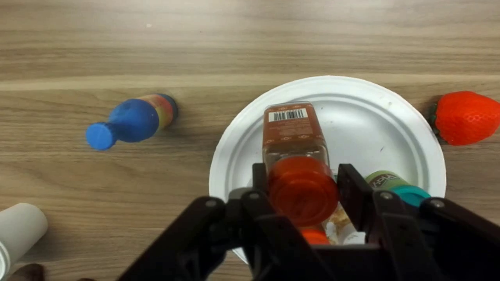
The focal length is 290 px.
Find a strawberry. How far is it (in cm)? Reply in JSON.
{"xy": [468, 119], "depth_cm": 22.3}
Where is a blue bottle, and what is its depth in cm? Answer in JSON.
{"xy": [135, 121], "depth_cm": 20.1}
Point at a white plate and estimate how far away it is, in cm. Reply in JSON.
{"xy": [367, 128], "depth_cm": 27.0}
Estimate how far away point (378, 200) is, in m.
0.122
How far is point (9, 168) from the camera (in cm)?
30.6
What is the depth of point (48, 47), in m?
0.269
